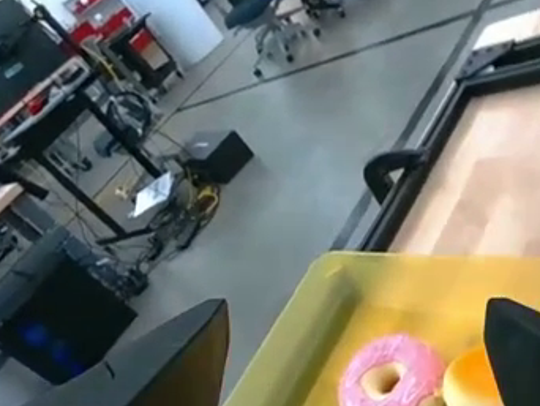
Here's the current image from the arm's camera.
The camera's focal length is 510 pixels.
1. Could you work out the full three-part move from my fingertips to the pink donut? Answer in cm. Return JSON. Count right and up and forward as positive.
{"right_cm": 4.7, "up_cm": -18.3, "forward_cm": 22.1}
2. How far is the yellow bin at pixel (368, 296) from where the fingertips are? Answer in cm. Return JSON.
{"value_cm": 36.0}
